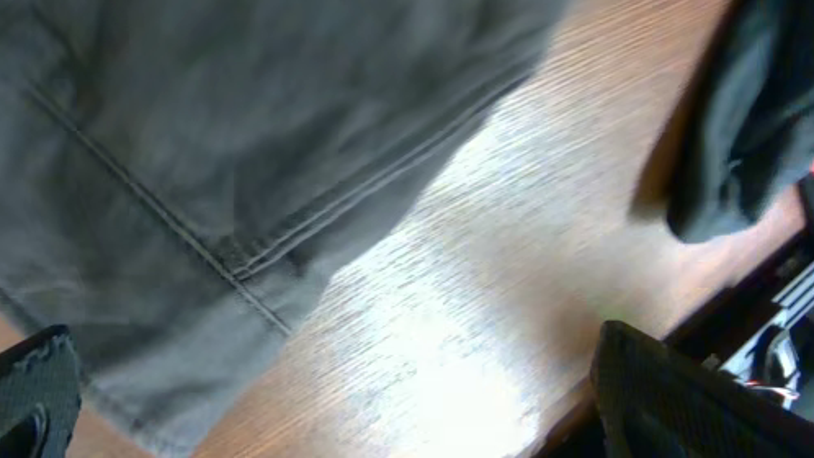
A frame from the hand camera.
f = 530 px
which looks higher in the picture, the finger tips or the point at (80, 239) The point at (80, 239)
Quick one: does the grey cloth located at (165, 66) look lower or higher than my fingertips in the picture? Higher
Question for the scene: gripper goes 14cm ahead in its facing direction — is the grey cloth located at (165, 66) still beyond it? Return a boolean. False
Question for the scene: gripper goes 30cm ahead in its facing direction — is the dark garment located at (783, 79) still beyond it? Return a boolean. False
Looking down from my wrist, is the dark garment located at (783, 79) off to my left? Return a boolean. False
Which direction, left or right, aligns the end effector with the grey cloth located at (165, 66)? Left
